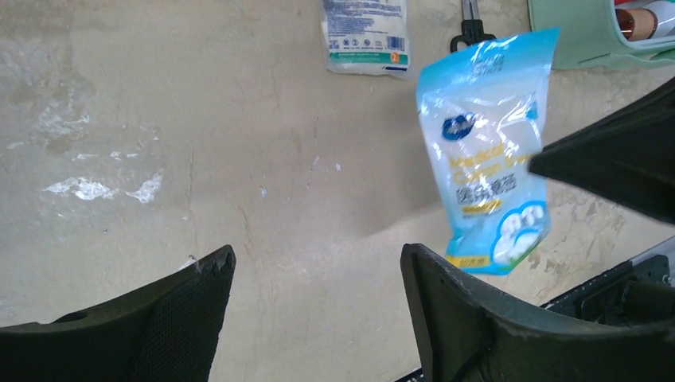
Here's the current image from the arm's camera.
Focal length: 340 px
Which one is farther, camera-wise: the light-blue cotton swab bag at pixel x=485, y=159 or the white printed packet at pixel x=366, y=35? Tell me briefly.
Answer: Probably the white printed packet.
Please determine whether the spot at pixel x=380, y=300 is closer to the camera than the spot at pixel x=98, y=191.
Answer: No.
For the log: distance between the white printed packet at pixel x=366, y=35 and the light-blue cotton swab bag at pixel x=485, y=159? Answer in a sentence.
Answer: The distance is about 15.9 cm.
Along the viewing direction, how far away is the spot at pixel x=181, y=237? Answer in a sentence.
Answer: I'd say 26.8 cm.
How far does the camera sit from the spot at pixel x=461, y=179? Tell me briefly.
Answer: Maybe 22.6 cm.
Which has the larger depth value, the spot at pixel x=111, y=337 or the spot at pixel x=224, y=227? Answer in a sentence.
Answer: The spot at pixel x=224, y=227 is the farther one.
